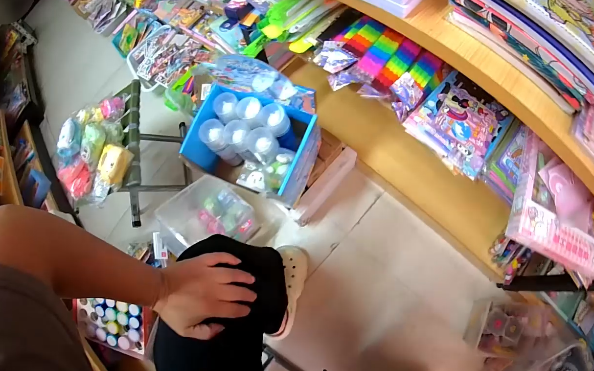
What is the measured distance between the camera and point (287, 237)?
0.851 meters

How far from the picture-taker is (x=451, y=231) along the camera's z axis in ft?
2.454

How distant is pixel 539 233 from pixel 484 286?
504 millimetres

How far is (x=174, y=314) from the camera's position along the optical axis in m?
0.329

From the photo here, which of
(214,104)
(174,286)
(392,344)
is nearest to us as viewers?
(174,286)

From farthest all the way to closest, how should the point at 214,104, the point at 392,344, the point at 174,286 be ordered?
the point at 392,344 > the point at 214,104 > the point at 174,286

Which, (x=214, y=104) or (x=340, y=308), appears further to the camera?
(x=340, y=308)

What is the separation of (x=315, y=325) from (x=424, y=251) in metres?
0.374

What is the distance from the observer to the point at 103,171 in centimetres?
56.9

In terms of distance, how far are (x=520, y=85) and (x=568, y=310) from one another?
78.1 centimetres

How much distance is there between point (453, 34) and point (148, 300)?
49.0 cm

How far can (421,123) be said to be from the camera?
0.448m

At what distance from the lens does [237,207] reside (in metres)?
0.850

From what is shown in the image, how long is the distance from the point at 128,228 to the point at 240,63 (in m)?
0.724

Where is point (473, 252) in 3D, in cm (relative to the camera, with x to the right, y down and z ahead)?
(48.4, 18.4, 71.5)

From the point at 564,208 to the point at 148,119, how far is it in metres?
1.218

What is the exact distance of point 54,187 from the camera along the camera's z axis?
949mm

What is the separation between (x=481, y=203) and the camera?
0.699m

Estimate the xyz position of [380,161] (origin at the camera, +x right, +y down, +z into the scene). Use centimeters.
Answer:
(22.8, -6.6, 80.1)

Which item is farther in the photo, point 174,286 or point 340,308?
point 340,308

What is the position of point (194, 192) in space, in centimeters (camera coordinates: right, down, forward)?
(-30.8, 1.8, 86.6)

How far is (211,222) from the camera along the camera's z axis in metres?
0.844
